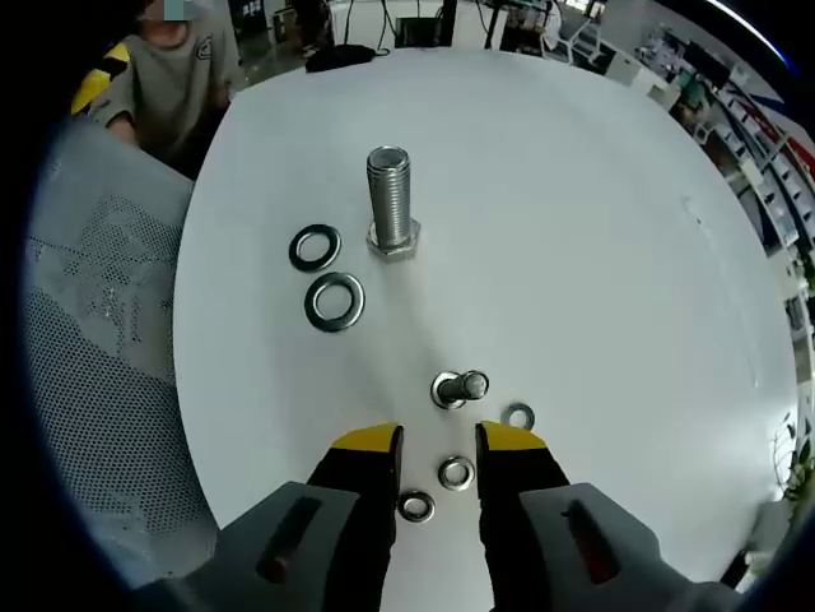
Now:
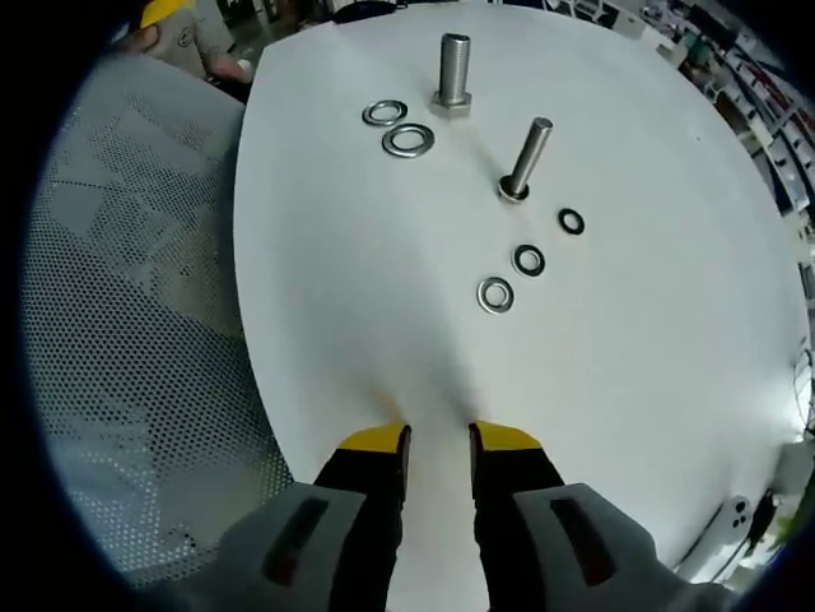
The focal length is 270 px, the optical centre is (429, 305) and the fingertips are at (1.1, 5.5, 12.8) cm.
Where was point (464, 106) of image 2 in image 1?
[407, 247]
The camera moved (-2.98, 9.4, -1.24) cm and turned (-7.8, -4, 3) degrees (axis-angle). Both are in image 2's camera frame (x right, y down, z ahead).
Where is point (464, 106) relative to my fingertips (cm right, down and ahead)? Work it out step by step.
Same point in image 1: (407, 247)
Lens distortion: too large to triangulate
Depth by eye ≈ 15.8 cm
Right of the camera ≈ 2.6 cm
Down from the camera ≈ -14.7 cm
From the fingertips = (right, down, depth) - fingertips = (2.6, -14.7, 15.8) - (1.1, 5.5, 12.8) = (1.5, -20.2, 3.0) cm
Between the fingers? no
